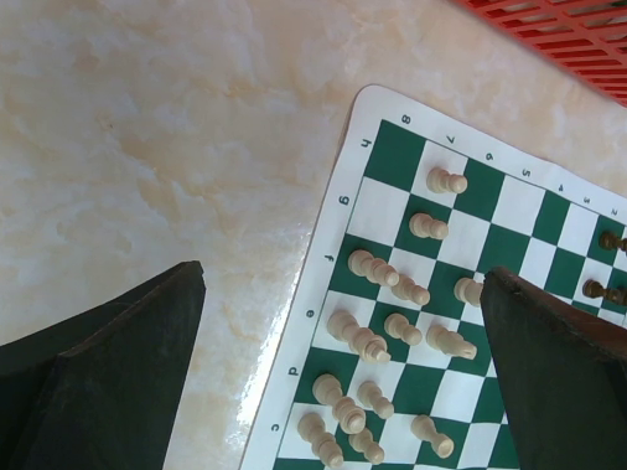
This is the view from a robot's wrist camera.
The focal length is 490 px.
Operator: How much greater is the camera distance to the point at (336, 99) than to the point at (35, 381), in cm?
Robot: 21.2 centimeters.
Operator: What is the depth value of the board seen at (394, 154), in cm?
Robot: 30.5 centimeters.
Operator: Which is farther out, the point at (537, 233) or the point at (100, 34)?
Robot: The point at (537, 233).
